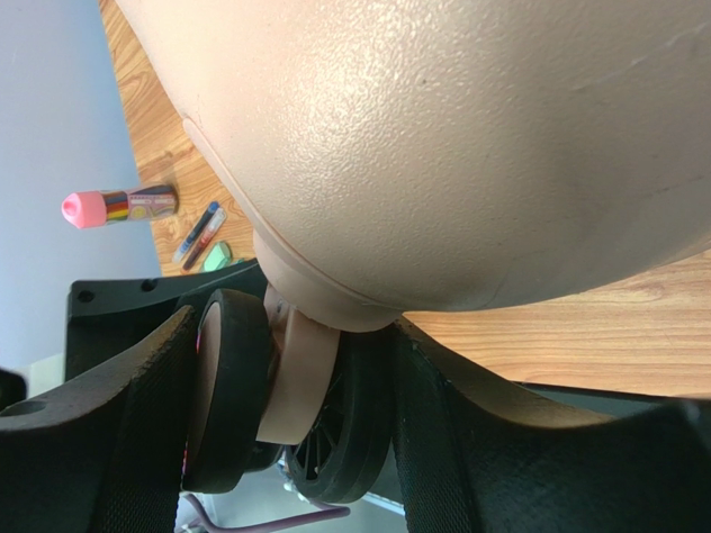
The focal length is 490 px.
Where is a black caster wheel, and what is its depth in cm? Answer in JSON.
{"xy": [338, 459], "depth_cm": 12.0}
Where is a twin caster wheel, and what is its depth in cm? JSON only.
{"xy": [294, 387], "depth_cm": 11.7}
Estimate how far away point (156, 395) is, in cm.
9.7
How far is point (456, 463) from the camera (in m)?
0.077
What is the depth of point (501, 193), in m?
0.066
